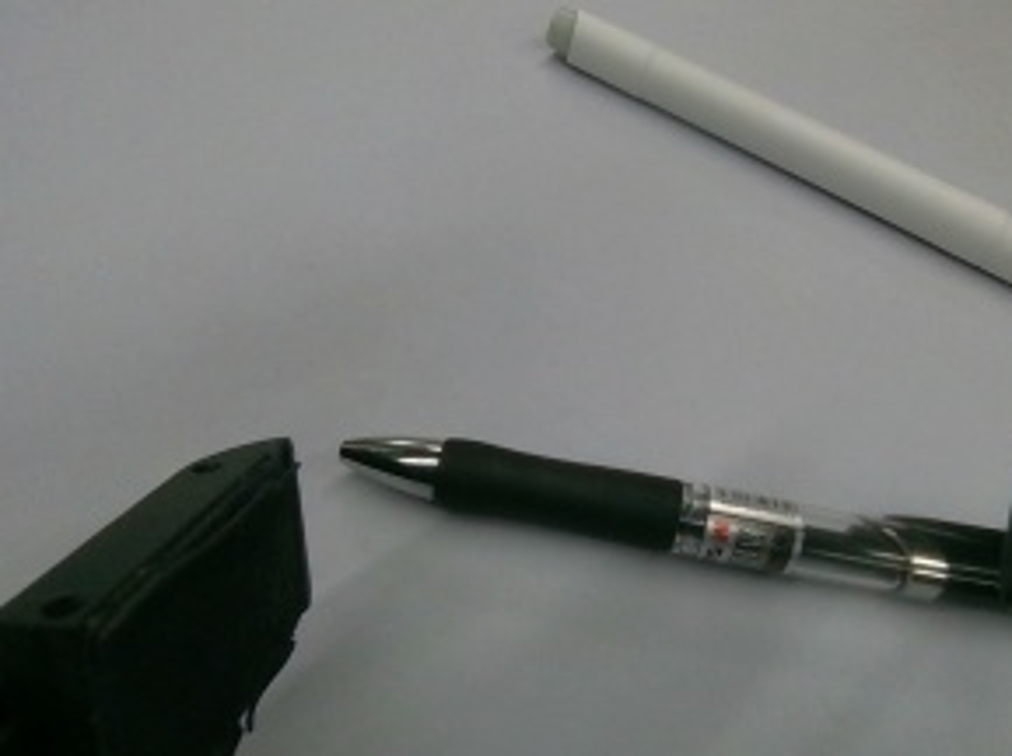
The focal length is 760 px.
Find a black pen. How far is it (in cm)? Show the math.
Position in the image: (922, 558)
Edge pixels: (666, 548), (677, 482)
Size in the image = sqrt((677 - 666)^2 + (548 - 482)^2) = 67 px
Physical size ≈ 1.0 cm
Depth = focal length * physical size / size in the image = 760 * 1.0 / 67 = 11.3 cm
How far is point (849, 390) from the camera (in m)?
0.147
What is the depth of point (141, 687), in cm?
5.8
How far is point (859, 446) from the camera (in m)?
0.140
